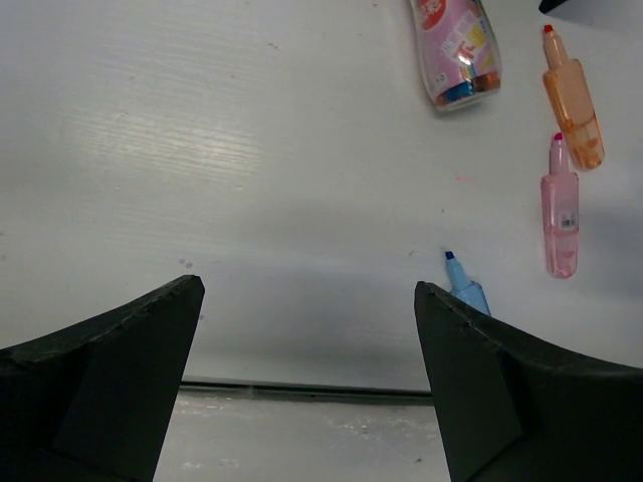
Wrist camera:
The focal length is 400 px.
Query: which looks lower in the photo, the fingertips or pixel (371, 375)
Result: Pixel (371, 375)
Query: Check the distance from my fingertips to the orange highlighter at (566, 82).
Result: Approximately 272 mm
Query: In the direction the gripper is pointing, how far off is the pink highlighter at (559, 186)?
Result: Approximately 147 mm
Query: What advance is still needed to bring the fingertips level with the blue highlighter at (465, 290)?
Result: Approximately 83 mm
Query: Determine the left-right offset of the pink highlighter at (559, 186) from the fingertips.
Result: 188 mm to the right
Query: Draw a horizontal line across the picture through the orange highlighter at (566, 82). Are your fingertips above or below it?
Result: Below
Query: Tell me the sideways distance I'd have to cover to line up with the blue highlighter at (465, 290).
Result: 115 mm to the right
